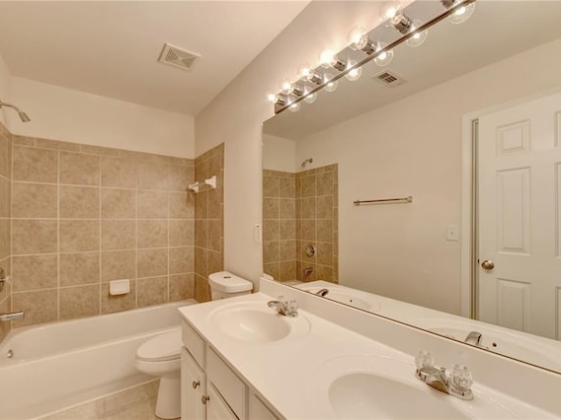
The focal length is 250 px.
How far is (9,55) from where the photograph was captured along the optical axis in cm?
164

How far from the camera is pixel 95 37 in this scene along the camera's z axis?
153 cm

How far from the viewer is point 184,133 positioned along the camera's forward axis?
2.71 m

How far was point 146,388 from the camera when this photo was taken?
75.1 inches

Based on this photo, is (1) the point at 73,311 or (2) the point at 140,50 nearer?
(2) the point at 140,50

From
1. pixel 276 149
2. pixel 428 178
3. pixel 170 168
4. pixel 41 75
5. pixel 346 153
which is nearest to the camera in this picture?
pixel 428 178

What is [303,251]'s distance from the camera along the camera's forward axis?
4.74ft

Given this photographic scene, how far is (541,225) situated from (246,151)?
1550 millimetres

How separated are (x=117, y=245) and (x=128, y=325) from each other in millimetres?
749

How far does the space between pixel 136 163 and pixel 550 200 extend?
2.78 metres

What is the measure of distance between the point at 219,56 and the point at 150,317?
2.37 m

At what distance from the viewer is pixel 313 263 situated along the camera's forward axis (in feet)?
4.52

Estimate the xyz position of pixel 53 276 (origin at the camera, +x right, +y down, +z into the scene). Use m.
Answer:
(-1.93, 0.57, 2.03)

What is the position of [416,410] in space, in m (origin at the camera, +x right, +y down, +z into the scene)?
(0.37, 0.55, 0.72)

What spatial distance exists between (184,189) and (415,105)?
233cm

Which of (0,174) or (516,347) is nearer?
(516,347)

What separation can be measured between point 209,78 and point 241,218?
1.18 m

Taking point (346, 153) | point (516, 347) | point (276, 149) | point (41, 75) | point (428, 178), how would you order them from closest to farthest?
point (516, 347) < point (428, 178) < point (346, 153) < point (276, 149) < point (41, 75)

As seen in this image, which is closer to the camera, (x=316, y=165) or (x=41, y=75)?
(x=316, y=165)

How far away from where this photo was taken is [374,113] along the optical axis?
3.55ft

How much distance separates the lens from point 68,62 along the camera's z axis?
5.74ft

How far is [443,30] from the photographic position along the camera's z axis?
0.88 meters

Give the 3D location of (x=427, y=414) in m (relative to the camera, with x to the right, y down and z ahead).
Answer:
(0.39, 0.54, 0.69)
